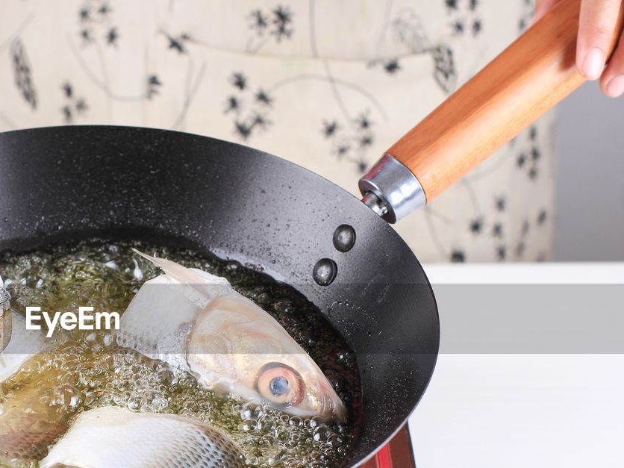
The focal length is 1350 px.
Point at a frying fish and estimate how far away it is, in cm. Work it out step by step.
Pixel: (224, 341)
Edge pixels: (138, 292), (344, 410)
Span in pixels = √((344 - 138)² + (410 - 292)²) = 237 px
Actual span ≈ 11.5 cm
Distance from the camera = focal length · actual span / span in pixels = 1350 · 11.5 / 237 = 65.5 cm
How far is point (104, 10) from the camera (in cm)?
85.2
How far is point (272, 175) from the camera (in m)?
0.697
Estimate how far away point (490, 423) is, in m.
0.672
